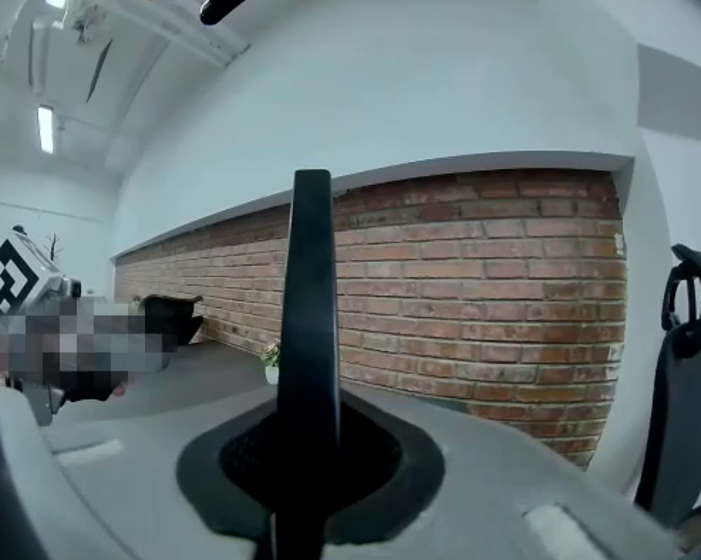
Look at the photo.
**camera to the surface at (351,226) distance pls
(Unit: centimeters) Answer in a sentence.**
I'd estimate 74.2 cm.

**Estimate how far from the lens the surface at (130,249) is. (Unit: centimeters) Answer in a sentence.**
The surface at (130,249) sits about 172.2 cm away.

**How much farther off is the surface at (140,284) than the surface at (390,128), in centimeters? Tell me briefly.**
by 116.1 cm

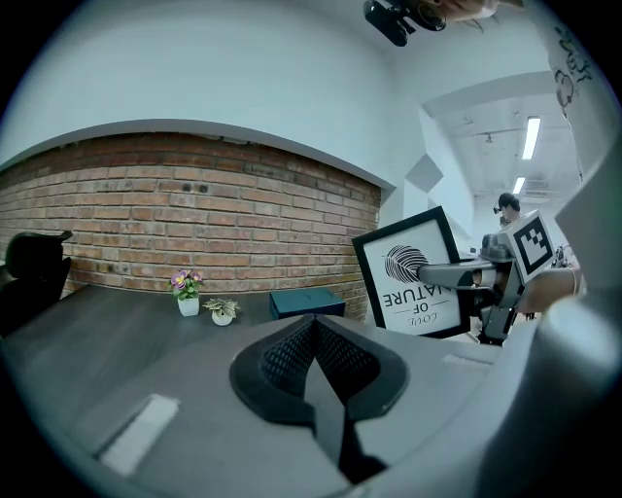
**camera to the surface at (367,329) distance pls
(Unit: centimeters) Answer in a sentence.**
I'd estimate 8.1 cm.

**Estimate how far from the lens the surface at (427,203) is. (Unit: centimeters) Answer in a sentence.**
The surface at (427,203) sits about 99.5 cm away.

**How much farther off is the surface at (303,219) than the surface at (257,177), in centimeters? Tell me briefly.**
by 13.1 cm

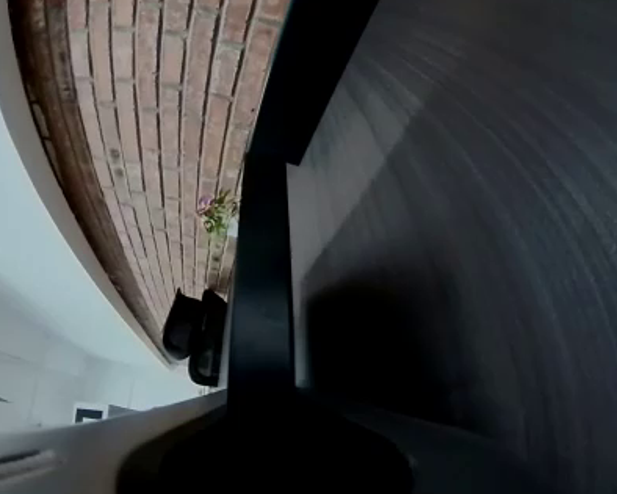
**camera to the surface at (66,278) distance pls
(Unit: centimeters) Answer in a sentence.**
I'd estimate 77.9 cm.

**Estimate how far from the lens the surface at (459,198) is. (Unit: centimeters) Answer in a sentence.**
The surface at (459,198) sits about 8.4 cm away.

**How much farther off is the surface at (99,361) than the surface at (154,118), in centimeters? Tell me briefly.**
by 218.8 cm

